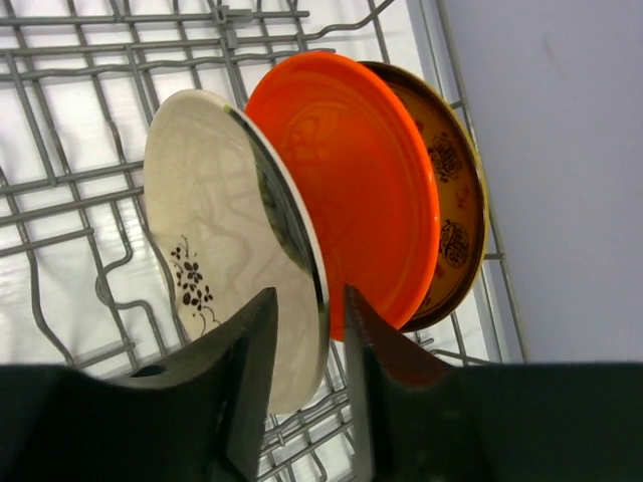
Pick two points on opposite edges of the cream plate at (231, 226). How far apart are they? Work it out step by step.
Physical size ≈ 13.7 cm
Edge pixels: (186, 90), (292, 411)
Size in the image = √((292 − 186)² + (411 − 90)²) = 338 px
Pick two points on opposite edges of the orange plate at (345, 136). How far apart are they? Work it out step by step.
Physical size ≈ 13.1 cm
Edge pixels: (307, 53), (408, 320)
Size in the image = √((408 − 307)² + (320 − 53)²) = 285 px
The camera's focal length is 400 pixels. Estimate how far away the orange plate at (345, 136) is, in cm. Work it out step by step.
Depth = focal length × physical size ÷ size in the image = 400 × 13.1 ÷ 285 = 18.4 cm
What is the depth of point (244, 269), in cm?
18.7
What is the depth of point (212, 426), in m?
0.06
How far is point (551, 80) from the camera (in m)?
0.33
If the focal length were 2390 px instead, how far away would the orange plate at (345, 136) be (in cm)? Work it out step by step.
Depth = focal length × physical size ÷ size in the image = 2390 × 13.1 ÷ 285 = 109.9 cm
